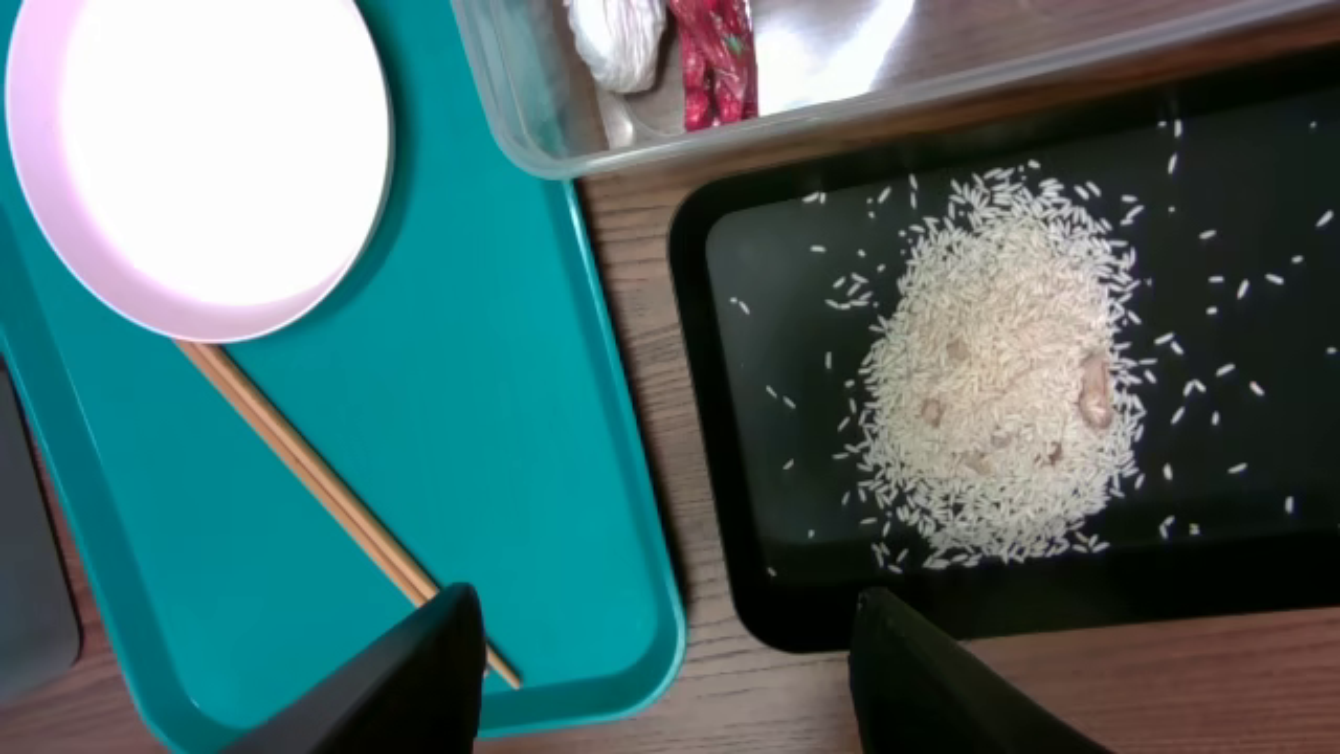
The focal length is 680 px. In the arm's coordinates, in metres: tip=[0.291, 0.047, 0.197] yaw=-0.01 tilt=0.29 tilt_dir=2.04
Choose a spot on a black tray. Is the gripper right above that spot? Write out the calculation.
Black tray: at (1253, 187)
Spot straight below the gripper: (730, 376)
Offset right in the picture ≈ 0.191 m
Offset up in the picture ≈ 0.079 m
Picture right, in the arm's axes = (cos(yaw), sin(yaw)) = (cos(-0.01), sin(-0.01)) = (1.000, -0.010)
Picture up, in the arm's axes = (-sin(yaw), cos(yaw)) = (0.010, 1.000)
Move = offset right · picture right + offset up · picture up = 0.191 · (1.000, -0.010) + 0.079 · (0.010, 1.000) = (0.192, 0.077) m
Target = tip + move = (0.291, 0.047) + (0.192, 0.077) = (0.483, 0.124) m
Length of the move = √(0.192² + 0.077²) = 0.207 m
Lined up (within 0.02 m)? 0.207 ≥ 0.02, so no
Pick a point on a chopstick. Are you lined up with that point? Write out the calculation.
Chopstick: at (300, 457)
Spot straight below the gripper: (730, 376)
Offset right in the picture ≈ -0.206 m
Offset up in the picture ≈ -0.046 m
Picture right, in the arm's axes = (cos(yaw), sin(yaw)) = (cos(-0.01), sin(-0.01)) = (1.000, -0.010)
Picture up, in the arm's axes = (-sin(yaw), cos(yaw)) = (0.010, 1.000)
Move = offset right · picture right + offset up · picture up = -0.206 · (1.000, -0.010) + (-0.046) · (0.010, 1.000) = (-0.206, -0.044) m
Target = tip + move = (0.291, 0.047) + (-0.206, -0.044) = (0.085, 0.003) m
Length of the move = √((-0.206)² + (-0.044)²) = 0.211 m
Lined up (within 0.02 m)? 0.211 ≥ 0.02, so no
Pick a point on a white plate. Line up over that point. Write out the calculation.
White plate: at (197, 107)
Spot straight below the gripper: (730, 376)
Offset right in the picture ≈ -0.245 m
Offset up in the picture ≈ 0.117 m
Picture right, in the arm's axes = (cos(yaw), sin(yaw)) = (cos(-0.01), sin(-0.01)) = (1.000, -0.010)
Picture up, in the arm's axes = (-sin(yaw), cos(yaw)) = (0.010, 1.000)
Move = offset right · picture right + offset up · picture up = -0.245 · (1.000, -0.010) + 0.117 · (0.010, 1.000) = (-0.244, 0.119) m
Target = tip + move = (0.291, 0.047) + (-0.244, 0.119) = (0.047, 0.166) m
Length of the move = √((-0.244)² + 0.119²) = 0.271 m
Lined up before moving (within 0.02 m)? 0.271 ≥ 0.02, so no
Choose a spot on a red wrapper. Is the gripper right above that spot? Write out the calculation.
Red wrapper: at (719, 61)
Spot straight below the gripper: (730, 376)
Offset right in the picture ≈ -0.006 m
Offset up in the picture ≈ 0.124 m
Picture right, in the arm's axes = (cos(yaw), sin(yaw)) = (cos(-0.01), sin(-0.01)) = (1.000, -0.010)
Picture up, in the arm's axes = (-sin(yaw), cos(yaw)) = (0.010, 1.000)
Move = offset right · picture right + offset up · picture up = -0.006 · (1.000, -0.010) + 0.124 · (0.010, 1.000) = (-0.005, 0.124) m
Target = tip + move = (0.291, 0.047) + (-0.005, 0.124) = (0.286, 0.171) m
Length of the move = √((-0.005)² + 0.124²) = 0.124 m
Lined up (within 0.02 m)? 0.124 ≥ 0.02, so no
